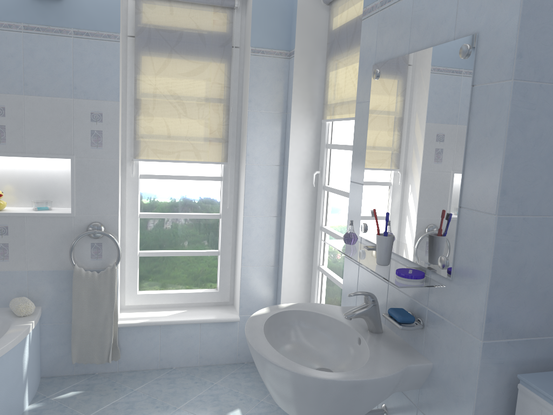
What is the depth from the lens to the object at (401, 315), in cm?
154.1
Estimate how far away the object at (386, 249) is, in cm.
155.9
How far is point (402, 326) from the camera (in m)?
1.528
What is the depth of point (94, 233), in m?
2.818
